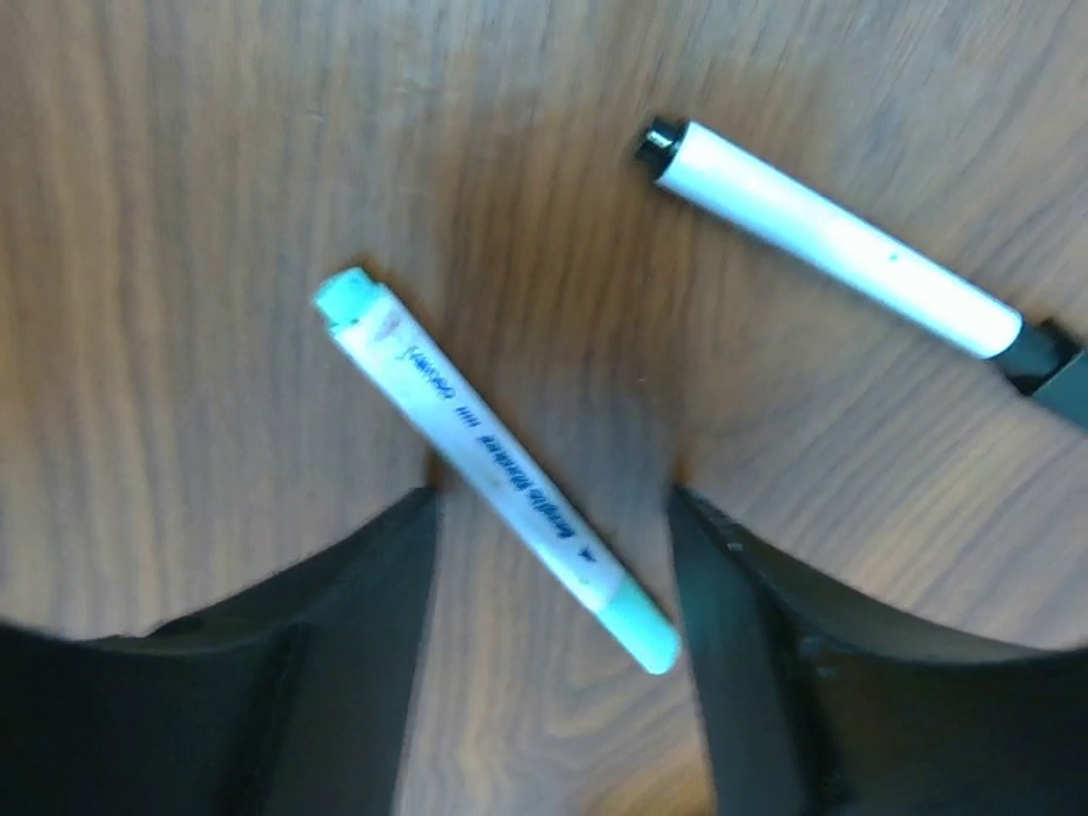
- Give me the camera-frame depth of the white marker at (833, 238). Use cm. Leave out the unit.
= 10.5
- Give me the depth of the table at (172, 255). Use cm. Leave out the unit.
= 12.2
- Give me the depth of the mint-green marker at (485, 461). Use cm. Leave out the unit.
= 13.6
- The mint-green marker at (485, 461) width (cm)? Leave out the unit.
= 1.3
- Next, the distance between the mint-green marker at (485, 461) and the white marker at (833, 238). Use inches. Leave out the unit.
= 3.0
